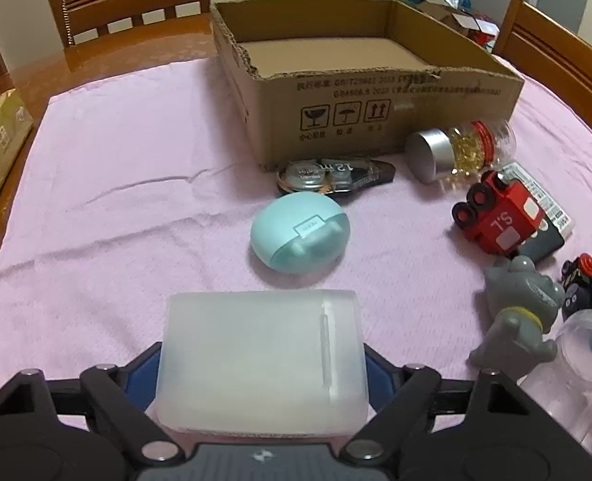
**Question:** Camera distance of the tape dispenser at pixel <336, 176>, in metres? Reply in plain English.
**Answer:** The tape dispenser at pixel <336, 176> is at a depth of 0.230 m.

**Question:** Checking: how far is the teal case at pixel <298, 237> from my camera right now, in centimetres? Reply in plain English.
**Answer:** Measured from the camera, the teal case at pixel <298, 237> is 18.6 cm away.

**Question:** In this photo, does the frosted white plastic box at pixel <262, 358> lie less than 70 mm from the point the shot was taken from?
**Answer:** no

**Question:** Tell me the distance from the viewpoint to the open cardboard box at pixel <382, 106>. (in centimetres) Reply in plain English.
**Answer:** The distance from the camera to the open cardboard box at pixel <382, 106> is 22.8 cm.

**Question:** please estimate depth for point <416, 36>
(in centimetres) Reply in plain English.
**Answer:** Looking through the camera, point <416, 36> is about 37.0 cm away.

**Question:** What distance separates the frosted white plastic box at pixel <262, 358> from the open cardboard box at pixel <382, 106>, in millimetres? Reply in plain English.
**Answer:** The frosted white plastic box at pixel <262, 358> and the open cardboard box at pixel <382, 106> sit about 189 mm from each other.

